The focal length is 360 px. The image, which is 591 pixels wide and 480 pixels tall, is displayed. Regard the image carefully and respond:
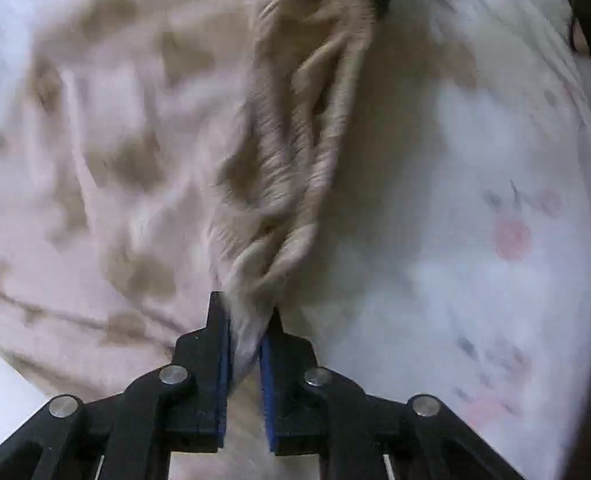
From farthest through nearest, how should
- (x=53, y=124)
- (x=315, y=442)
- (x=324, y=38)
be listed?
(x=53, y=124), (x=324, y=38), (x=315, y=442)

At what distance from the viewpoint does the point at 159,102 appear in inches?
7.13

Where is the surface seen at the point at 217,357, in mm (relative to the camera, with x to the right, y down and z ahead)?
(-20, 31, 88)

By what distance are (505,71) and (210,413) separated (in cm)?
21.8

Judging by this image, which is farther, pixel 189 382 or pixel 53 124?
pixel 53 124

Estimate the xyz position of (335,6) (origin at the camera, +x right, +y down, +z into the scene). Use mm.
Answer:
(20, -96, 125)

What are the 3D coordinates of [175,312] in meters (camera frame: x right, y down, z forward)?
(-0.052, 0.033, 0.149)

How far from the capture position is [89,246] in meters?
0.17

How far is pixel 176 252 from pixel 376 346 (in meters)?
0.10

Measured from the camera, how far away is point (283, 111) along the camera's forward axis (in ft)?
0.44

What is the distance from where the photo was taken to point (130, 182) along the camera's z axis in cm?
17.2

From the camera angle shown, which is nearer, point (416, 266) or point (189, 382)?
point (189, 382)

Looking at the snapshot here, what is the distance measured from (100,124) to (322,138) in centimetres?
13.8

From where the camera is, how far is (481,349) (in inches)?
5.50

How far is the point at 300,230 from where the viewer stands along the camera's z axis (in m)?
0.13

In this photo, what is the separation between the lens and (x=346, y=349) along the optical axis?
14.3cm

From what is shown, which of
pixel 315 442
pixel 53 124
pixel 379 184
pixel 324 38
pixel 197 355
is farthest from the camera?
pixel 53 124

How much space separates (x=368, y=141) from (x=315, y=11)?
0.211 ft

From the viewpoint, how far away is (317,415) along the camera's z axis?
0.236 ft

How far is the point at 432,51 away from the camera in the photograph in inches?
6.61

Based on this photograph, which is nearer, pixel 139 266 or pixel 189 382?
pixel 189 382

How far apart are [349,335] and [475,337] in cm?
5.9

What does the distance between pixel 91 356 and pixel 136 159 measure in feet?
0.36
